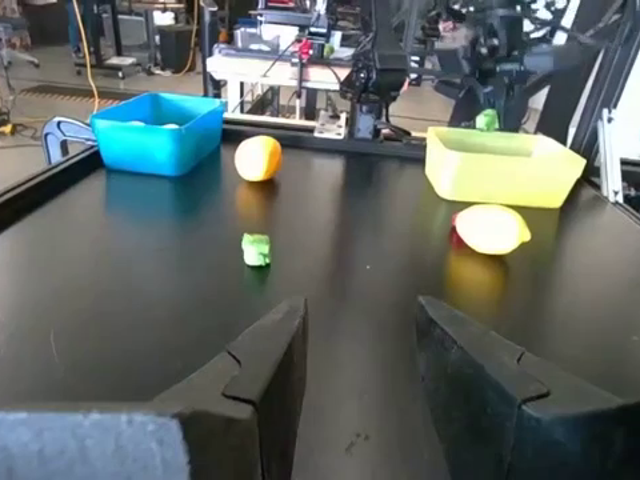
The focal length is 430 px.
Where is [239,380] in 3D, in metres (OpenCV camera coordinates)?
(-0.012, 0.021, 0.063)

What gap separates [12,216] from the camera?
0.430m

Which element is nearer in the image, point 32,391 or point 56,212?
point 32,391

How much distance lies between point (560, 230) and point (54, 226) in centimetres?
54.2

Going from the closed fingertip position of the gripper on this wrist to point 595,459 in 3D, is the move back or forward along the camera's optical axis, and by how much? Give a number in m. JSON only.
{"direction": "back", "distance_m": 0.064}

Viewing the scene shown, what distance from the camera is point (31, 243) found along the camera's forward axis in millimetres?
389

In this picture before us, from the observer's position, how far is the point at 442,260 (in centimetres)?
41.6

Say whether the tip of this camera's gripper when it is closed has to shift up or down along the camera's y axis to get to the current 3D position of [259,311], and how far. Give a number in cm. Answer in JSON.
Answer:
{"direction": "down", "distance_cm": 3.4}

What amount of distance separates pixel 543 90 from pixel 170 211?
0.598 meters

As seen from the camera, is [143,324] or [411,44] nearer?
[143,324]

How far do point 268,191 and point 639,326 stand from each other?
1.292ft

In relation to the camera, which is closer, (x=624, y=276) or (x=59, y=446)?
(x=59, y=446)

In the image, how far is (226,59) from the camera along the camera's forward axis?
169.9 centimetres

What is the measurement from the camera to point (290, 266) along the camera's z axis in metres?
0.386

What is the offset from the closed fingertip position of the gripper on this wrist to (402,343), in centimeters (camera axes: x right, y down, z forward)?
(4.7, 5.4, 19.8)

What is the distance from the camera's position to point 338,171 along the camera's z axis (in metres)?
0.608

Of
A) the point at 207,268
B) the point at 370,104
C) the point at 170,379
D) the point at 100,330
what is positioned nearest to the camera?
the point at 170,379

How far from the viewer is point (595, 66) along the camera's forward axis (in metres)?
0.648

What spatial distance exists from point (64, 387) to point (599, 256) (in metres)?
0.489

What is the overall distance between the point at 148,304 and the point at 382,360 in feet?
0.580

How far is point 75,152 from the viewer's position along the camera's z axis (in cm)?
56.2

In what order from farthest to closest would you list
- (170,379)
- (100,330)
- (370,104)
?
(370,104)
(100,330)
(170,379)

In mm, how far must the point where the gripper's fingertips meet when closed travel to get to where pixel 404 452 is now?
158

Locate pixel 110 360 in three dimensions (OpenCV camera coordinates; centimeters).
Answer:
(-13.3, 7.7, 27.4)

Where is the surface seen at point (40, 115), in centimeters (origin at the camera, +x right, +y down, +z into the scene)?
(-209.0, -93.3, 324.6)

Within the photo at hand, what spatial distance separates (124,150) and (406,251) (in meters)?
0.362

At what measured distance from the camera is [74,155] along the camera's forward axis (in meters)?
0.552
